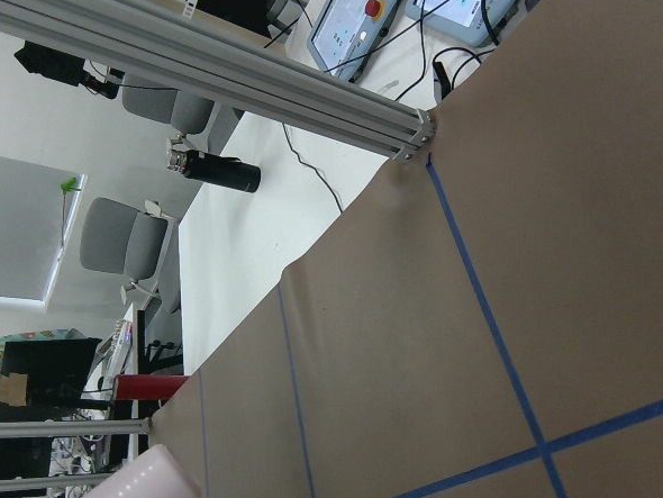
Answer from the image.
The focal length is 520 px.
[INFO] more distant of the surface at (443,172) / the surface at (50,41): surface at (443,172)
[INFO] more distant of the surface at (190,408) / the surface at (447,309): surface at (190,408)
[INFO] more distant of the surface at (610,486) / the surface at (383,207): surface at (383,207)
